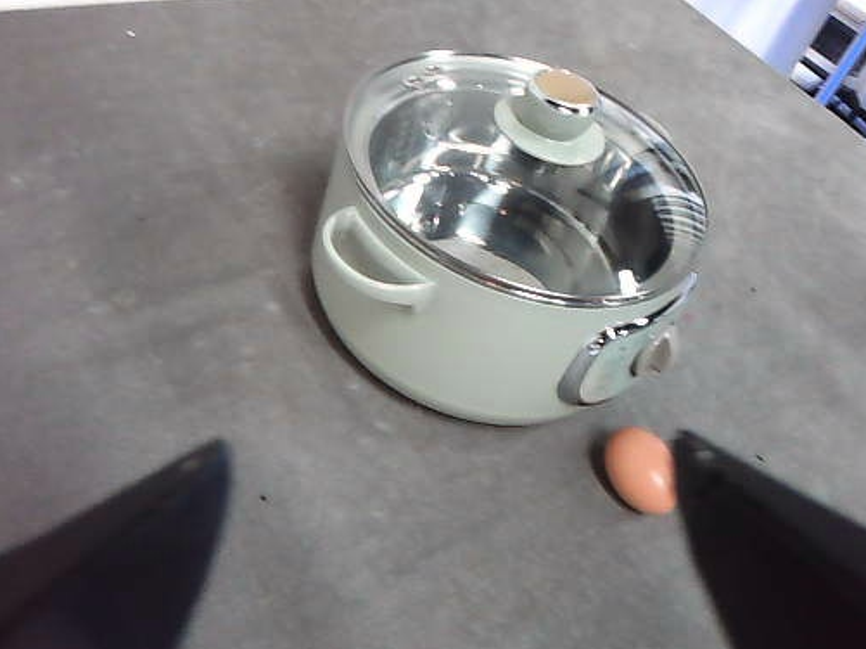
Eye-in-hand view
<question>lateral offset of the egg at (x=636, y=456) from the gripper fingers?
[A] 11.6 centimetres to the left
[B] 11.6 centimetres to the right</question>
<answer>B</answer>
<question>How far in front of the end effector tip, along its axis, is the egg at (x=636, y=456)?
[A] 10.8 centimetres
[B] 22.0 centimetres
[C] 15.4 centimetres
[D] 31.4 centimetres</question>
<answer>D</answer>
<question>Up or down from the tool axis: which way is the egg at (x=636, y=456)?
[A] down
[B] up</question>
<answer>A</answer>
